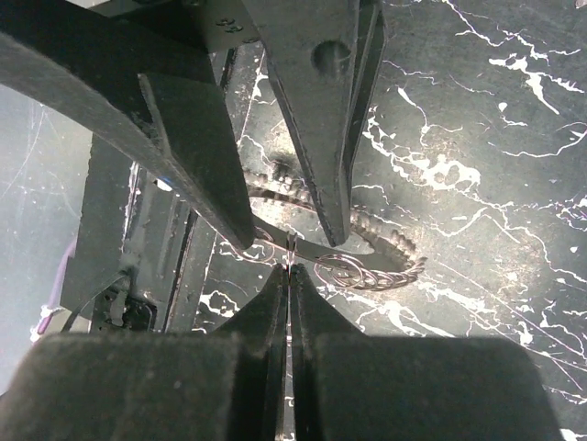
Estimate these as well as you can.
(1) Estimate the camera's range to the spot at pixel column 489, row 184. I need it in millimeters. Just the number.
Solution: 286
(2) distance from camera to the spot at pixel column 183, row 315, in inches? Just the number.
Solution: 15
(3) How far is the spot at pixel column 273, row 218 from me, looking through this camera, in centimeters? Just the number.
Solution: 33
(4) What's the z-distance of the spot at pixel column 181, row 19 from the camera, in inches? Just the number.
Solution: 4
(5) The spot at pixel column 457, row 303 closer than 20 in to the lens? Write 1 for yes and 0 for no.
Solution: 1
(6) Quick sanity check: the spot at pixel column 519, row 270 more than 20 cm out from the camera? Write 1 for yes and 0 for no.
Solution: 1
